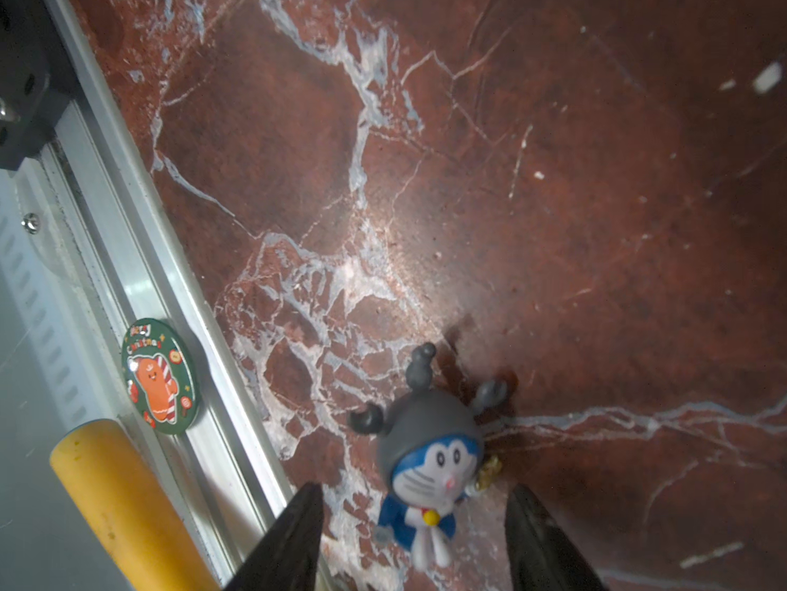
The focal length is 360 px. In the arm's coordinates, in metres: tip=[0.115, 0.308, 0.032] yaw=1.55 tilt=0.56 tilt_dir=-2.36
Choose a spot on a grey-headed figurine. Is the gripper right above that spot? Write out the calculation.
Grey-headed figurine: pixel (431, 465)
Where the gripper would land: (405, 499)
Gap right in the picture ≈ 0.009 m
Gap up in the picture ≈ 0.013 m
Picture right, in the arm's axes = (cos(yaw), sin(yaw)) = (cos(1.55), sin(1.55)) = (0.021, 1.000)
Picture up, in the arm's axes = (-sin(yaw), cos(yaw)) = (-1.000, 0.021)
Move = gap right * picture right + gap up * picture up = 0.009 * (0.021, 1.000) + 0.013 * (-1.000, 0.021) = (-0.013, 0.009) m
Goal = tip + move = (0.115, 0.308) + (-0.013, 0.009) = (0.102, 0.317) m
Length of the move = sqrt((-0.013)^2 + 0.009^2) = 0.016 m
Lined up (within 0.02 m)? 0.016 < 0.02, so yes
